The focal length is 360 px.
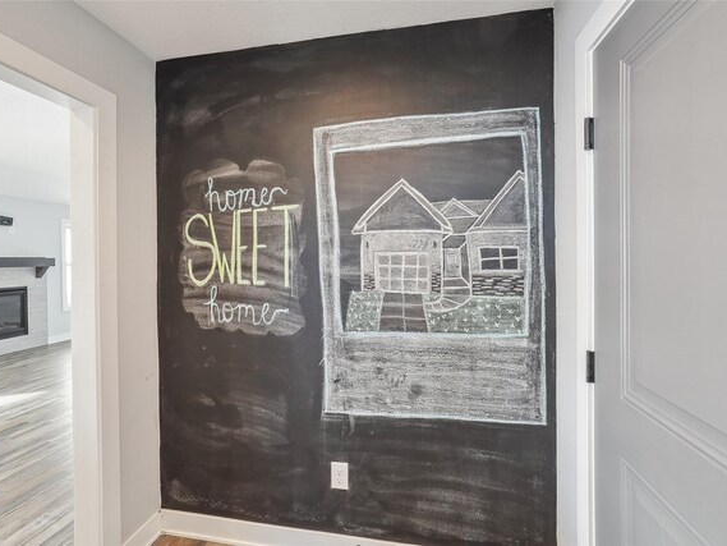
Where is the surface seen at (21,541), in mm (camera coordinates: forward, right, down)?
(1761, -1751, 1370)

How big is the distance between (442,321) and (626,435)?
72 cm

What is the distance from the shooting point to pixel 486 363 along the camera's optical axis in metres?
1.56

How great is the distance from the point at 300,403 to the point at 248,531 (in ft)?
2.31

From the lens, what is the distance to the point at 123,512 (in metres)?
1.59

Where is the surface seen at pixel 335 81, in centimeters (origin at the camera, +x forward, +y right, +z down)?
(165, -13, -89)

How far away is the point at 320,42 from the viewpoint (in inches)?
65.2

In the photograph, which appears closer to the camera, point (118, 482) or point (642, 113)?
point (642, 113)

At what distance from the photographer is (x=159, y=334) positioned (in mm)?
1811

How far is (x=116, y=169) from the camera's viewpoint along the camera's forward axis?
61.2 inches

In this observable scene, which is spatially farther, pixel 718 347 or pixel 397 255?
pixel 397 255

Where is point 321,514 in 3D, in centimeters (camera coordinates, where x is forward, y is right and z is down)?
(169, -20, 114)

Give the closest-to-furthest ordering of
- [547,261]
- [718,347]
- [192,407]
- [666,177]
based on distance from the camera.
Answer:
[718,347] → [666,177] → [547,261] → [192,407]

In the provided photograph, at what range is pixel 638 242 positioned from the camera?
0.96 meters

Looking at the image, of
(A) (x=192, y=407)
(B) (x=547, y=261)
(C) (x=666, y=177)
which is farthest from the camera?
(A) (x=192, y=407)

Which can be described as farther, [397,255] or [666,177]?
[397,255]

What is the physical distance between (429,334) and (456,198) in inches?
23.7

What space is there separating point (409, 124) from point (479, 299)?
828 millimetres

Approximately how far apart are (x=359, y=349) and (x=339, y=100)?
45.4 inches

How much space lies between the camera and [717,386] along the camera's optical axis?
28.0 inches

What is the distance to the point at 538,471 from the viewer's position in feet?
5.04

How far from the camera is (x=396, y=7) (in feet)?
4.78

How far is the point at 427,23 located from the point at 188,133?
49.1 inches
